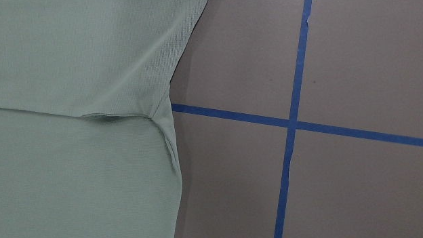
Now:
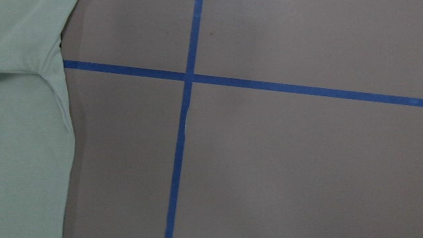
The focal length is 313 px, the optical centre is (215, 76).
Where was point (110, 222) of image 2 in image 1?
out of view
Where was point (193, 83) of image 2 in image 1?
[296, 130]
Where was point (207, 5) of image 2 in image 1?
[310, 54]
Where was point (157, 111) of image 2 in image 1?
[261, 156]
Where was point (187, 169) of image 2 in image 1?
[290, 215]
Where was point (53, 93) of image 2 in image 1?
[162, 135]
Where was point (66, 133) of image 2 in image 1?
[174, 174]
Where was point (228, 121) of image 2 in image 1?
[331, 169]
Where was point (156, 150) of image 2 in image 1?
[259, 195]
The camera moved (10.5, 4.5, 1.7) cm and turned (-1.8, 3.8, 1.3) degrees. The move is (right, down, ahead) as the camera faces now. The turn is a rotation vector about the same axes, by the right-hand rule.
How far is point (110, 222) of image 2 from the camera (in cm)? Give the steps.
Match in image 1: out of view, so can't triangulate
Depth ≈ 37.6 cm
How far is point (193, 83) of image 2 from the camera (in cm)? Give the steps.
Match in image 1: (296, 130)
Lens distortion: small
With the camera's turn undone = (296, 130) rotated by (1.8, -3.8, -1.3) degrees = (275, 118)
Parallax in x = 275 − 193 = 82 px
Pixels from centre = 275 − 215 = 60 px
Depth = (focal length × move right − pixels from centre × move ahead) / parallax = (313 × 10.5 − 60 × 1.7) / 82 = (3286.5 − 102) / 82 = 3184.5 / 82 = 38.8 cm
